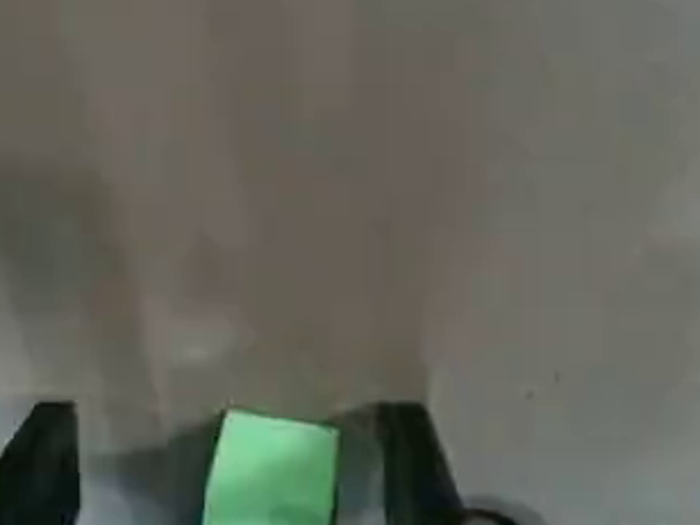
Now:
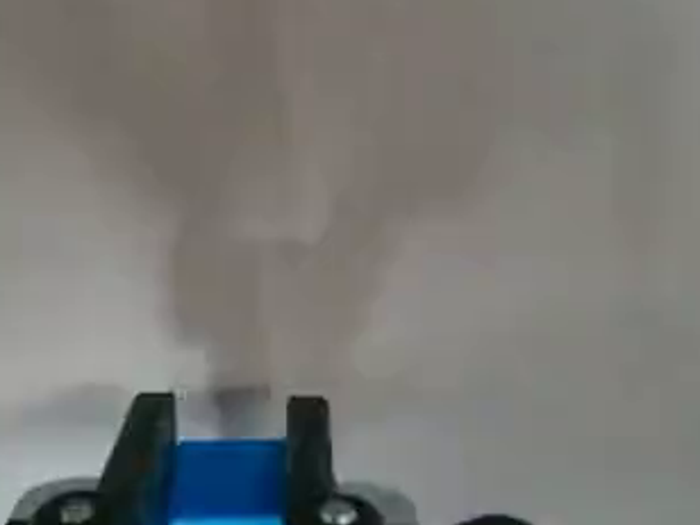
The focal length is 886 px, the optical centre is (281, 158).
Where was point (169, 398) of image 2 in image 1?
on the gripper
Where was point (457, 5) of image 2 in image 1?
[542, 149]
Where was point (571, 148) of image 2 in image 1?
[659, 304]
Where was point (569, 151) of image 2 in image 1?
[657, 307]
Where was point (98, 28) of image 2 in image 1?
[139, 153]
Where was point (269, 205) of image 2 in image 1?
[318, 345]
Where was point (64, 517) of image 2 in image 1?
on the gripper
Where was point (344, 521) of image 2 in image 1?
on the gripper
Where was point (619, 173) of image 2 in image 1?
out of view
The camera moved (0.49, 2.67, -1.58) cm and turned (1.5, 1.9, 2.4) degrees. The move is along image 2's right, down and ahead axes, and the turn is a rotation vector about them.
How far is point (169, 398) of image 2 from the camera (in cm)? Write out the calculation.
Same point in image 1: it moves with the camera, so can't triangulate
Depth ≈ 14.7 cm
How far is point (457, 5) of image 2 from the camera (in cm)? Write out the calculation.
Same point in image 1: (542, 149)
Lens distortion: small
Corrected for the turn = (542, 149) rotated by (-1.5, -1.9, -2.4) degrees = (510, 162)
Disparity in y = 162 - 5 = 157 px
Pixels from centre = 162 - 158 = 4 px
Depth = (focal length × move down - pixels from centre × move ahead) / disparity = (886 × 2.67 - 4 × (-1.58)) / 157 = (2365.62 - (-6.32)) / 157 = 2371.94 / 157 = 15.1 cm
